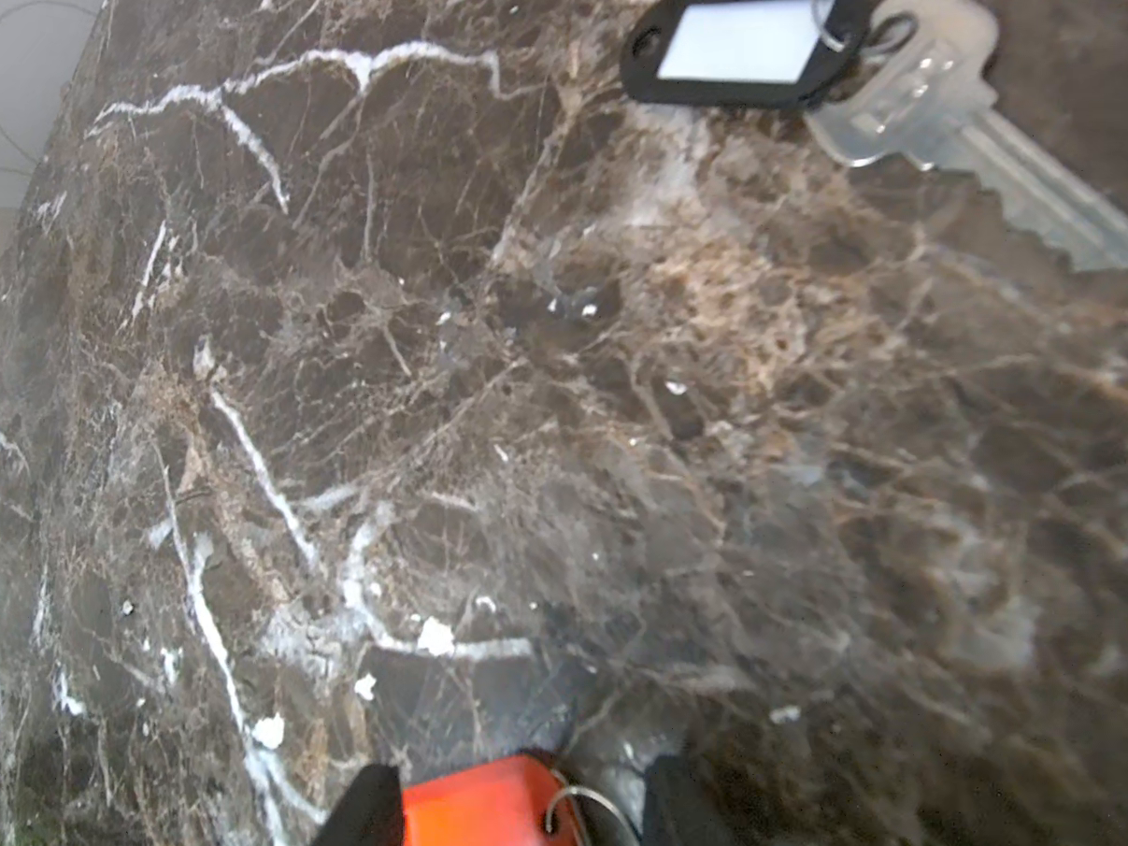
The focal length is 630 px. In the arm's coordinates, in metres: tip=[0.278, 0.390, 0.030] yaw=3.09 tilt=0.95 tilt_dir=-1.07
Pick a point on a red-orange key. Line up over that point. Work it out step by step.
Red-orange key: pixel (472, 841)
Spot straight below the gripper: (562, 782)
Error right in the picture ≈ -0.014 m
Error up in the picture ≈ -0.009 m
Picture right, in the arm's axes = (cos(yaw), sin(yaw)) = (cos(3.09), sin(3.09)) = (-0.999, 0.052)
Picture up, in the arm's axes = (-sin(yaw), cos(yaw)) = (-0.052, -0.999)
Move = error right × picture right + error up × picture up = -0.014 × (-0.999, 0.052) + (-0.009) × (-0.052, -0.999) = (0.014, 0.008) m
Target = tip + move = (0.278, 0.390) + (0.014, 0.008) = (0.292, 0.398) m
Length of the move = √(0.014² + 0.008²) = 0.016 m
Lined up before the move (within 0.02 m)? 0.016 < 0.02, so yes
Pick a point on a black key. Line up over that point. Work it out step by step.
Black key: pixel (753, 46)
Spot straight below the gripper: (562, 782)
Error right in the picture ≈ 0.045 m
Error up in the picture ≈ 0.115 m
Picture right, in the arm's axes = (cos(yaw), sin(yaw)) = (cos(3.09), sin(3.09)) = (-0.999, 0.052)
Picture up, in the arm's axes = (-sin(yaw), cos(yaw)) = (-0.052, -0.999)
Move = error right × picture right + error up × picture up = 0.045 × (-0.999, 0.052) + 0.115 × (-0.052, -0.999) = (-0.051, -0.113) m
Target = tip + move = (0.278, 0.390) + (-0.051, -0.113) = (0.227, 0.277) m
Length of the move = √((-0.051)² + (-0.113)²) = 0.124 m
Lined up before the move (within 0.02 m)? 0.124 ≥ 0.02, so no
